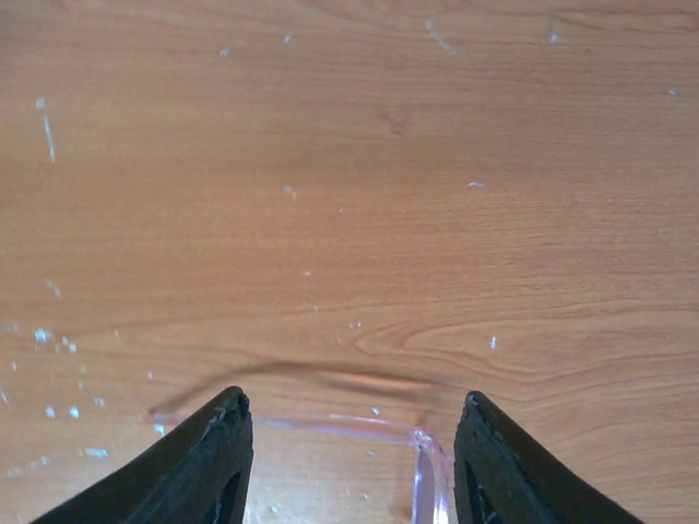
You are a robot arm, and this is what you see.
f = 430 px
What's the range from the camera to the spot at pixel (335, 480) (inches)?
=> 9 inches.
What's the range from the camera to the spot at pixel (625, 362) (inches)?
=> 9 inches.
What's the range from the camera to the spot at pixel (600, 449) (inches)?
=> 9 inches.
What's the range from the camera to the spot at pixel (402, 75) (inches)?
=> 9 inches.
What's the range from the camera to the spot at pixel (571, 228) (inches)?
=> 9 inches.
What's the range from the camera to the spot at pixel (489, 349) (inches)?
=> 9 inches.
